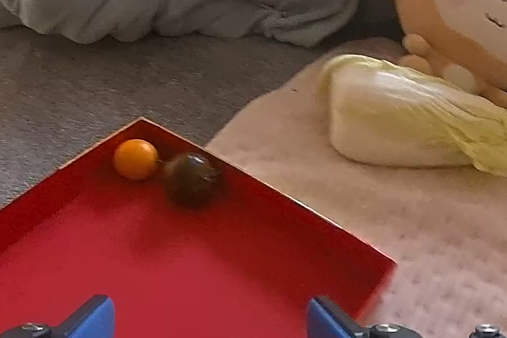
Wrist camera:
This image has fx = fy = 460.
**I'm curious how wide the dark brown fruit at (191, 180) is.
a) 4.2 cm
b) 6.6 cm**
a

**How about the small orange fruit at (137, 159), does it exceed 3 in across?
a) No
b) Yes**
a

